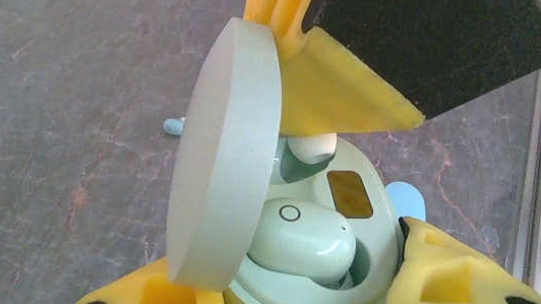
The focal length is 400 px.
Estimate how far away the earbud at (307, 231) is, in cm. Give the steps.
Real size ~ 1.5 cm
Endpoints: (295, 275), (316, 204)
Apparent size = sqrt((316 - 295)**2 + (275 - 204)**2) = 74 px
Depth = focal length * real size / apparent size = 400 * 1.5 / 74 = 8.1 cm
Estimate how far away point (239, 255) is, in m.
0.06
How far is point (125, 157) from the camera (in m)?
0.38
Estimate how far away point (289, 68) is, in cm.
7.6
